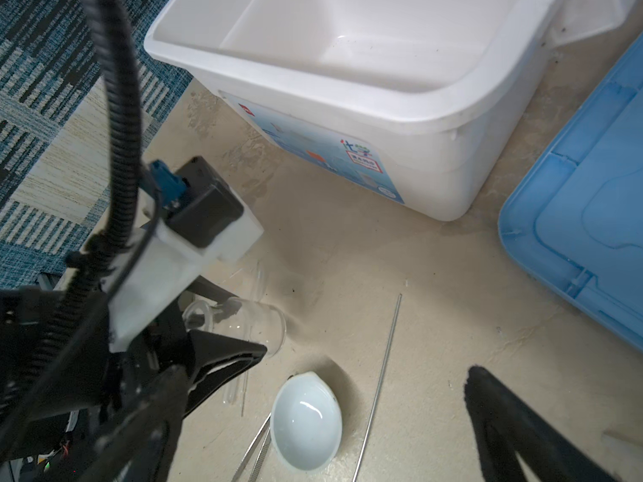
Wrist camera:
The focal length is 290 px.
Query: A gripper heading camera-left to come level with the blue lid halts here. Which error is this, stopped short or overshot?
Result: overshot
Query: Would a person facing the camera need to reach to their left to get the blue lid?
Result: yes
